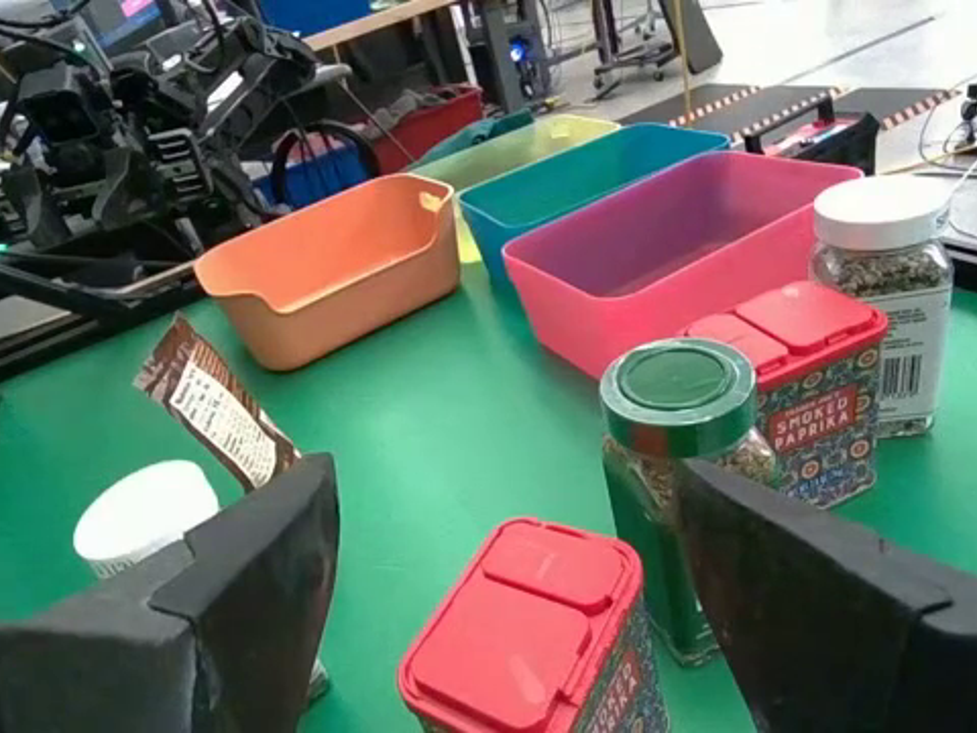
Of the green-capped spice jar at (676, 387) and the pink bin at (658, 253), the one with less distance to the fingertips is the green-capped spice jar.
